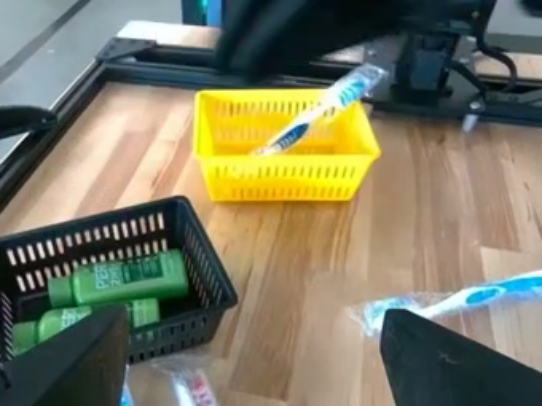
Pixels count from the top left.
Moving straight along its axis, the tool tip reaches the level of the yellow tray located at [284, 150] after 0.373 metres.
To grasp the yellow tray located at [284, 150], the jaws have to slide right.
